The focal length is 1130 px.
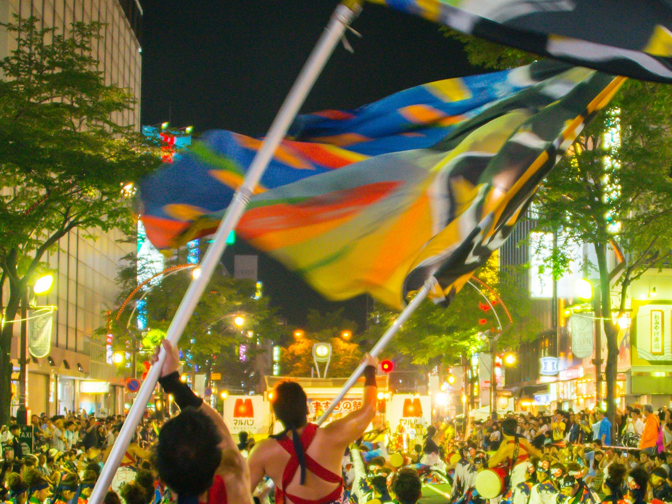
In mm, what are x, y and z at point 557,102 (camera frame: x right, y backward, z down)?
(1171, -5958, -785)

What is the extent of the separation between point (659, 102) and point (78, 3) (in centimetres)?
5042

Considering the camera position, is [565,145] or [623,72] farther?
[565,145]

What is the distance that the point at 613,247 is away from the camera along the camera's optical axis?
31700 mm

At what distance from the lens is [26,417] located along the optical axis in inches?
1621

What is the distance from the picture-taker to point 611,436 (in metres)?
25.7

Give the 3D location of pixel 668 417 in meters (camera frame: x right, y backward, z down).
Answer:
(7.37, -24.19, 3.64)

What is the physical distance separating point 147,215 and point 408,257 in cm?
133

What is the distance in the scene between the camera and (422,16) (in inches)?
154

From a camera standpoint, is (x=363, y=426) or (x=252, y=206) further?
(x=363, y=426)

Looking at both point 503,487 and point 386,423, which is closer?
point 503,487

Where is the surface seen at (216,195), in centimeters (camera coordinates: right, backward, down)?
(-55, -554, -26)

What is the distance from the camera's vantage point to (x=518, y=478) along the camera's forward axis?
18531 millimetres

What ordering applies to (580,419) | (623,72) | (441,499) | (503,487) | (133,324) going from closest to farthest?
(623,72) < (503,487) < (441,499) < (580,419) < (133,324)

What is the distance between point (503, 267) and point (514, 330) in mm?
9865

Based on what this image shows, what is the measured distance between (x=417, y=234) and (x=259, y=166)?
208 cm

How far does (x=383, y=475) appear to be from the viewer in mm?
14866

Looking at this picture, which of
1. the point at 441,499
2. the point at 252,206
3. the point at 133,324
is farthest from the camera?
the point at 133,324

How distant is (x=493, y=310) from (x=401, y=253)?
150ft

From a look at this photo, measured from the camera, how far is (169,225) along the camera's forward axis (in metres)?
5.46

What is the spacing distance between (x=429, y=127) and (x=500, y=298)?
55447mm

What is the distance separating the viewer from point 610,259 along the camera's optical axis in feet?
207

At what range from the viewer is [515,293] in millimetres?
71641
